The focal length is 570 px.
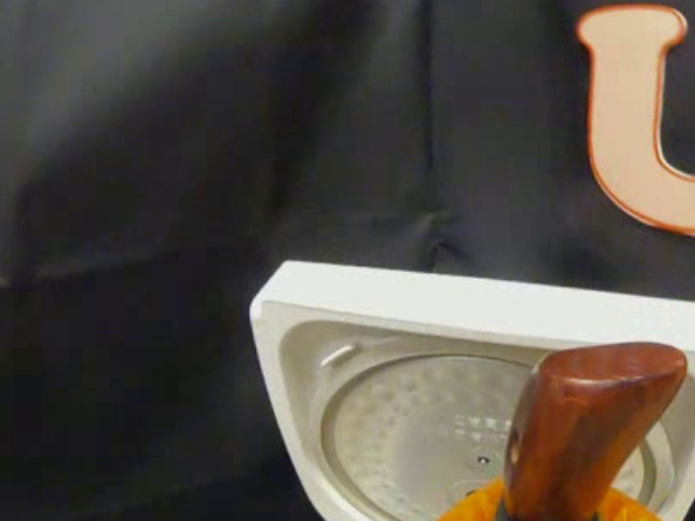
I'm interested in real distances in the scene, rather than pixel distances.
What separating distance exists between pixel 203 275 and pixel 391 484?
47.8cm

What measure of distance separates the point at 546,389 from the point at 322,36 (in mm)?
772

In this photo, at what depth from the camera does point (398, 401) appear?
0.26 m

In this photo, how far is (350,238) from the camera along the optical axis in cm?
84.0

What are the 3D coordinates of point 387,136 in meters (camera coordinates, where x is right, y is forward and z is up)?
(0.058, 0.847, 0.219)

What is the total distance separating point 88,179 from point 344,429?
48.4cm

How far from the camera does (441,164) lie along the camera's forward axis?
2.895 ft

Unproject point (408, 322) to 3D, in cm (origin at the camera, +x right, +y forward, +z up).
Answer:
(2.4, 22.3, -2.9)

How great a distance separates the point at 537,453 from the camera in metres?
0.09

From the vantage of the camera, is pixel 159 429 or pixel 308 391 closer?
pixel 308 391

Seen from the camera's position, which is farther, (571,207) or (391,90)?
(391,90)

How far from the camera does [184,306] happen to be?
27.76 inches

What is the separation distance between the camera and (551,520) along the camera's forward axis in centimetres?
9.3

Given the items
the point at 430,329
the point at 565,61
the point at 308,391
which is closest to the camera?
the point at 430,329

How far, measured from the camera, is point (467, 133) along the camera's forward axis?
2.734 feet

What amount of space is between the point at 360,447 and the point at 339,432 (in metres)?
0.02

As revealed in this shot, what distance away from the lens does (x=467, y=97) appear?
82.0 cm
